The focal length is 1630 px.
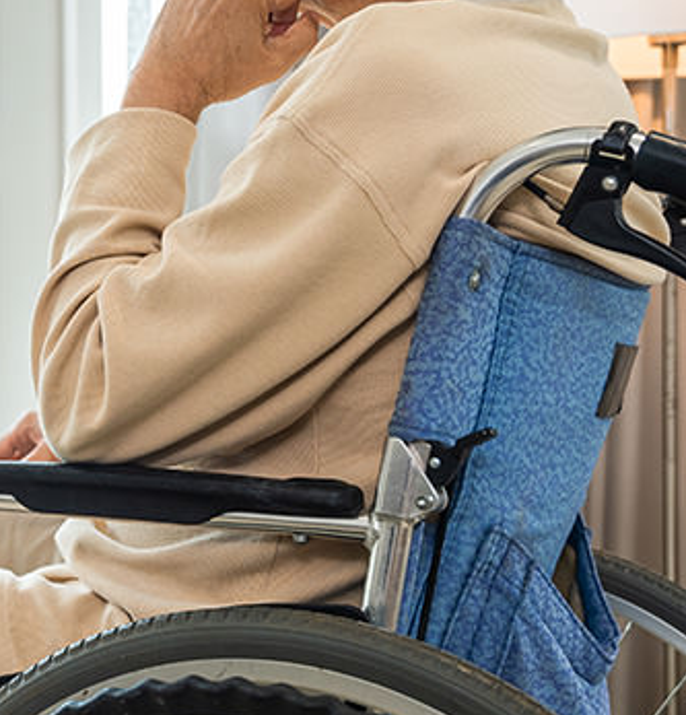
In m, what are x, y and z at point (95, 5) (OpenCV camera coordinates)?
(-0.31, -0.44, 2.03)

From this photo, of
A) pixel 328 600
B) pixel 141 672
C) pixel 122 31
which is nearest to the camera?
pixel 141 672

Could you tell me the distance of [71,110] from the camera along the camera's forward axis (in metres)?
2.05

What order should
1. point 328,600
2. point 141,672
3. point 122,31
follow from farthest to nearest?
point 122,31 → point 328,600 → point 141,672

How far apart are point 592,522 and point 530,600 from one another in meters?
1.17

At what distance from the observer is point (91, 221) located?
1018 millimetres

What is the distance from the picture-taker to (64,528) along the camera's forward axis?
1.14 m

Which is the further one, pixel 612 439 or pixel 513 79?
pixel 612 439

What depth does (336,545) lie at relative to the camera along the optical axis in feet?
3.20

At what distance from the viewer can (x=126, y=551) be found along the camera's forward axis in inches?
41.1

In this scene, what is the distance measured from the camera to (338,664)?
2.59 ft

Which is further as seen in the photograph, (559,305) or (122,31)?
(122,31)

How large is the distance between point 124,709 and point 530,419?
0.95 ft

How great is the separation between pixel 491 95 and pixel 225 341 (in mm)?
206

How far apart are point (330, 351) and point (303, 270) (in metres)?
0.06

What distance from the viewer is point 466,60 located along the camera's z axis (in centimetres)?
95

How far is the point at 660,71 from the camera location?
2113 millimetres

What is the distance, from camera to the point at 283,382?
951 mm

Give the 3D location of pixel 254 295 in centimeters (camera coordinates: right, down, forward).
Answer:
(-5, -3, 91)

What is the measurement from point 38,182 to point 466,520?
1294 mm

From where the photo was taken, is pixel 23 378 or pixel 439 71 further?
pixel 23 378

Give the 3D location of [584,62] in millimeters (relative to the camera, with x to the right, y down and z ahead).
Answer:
(152, -186, 1050)

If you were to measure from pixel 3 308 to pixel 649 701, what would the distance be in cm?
97
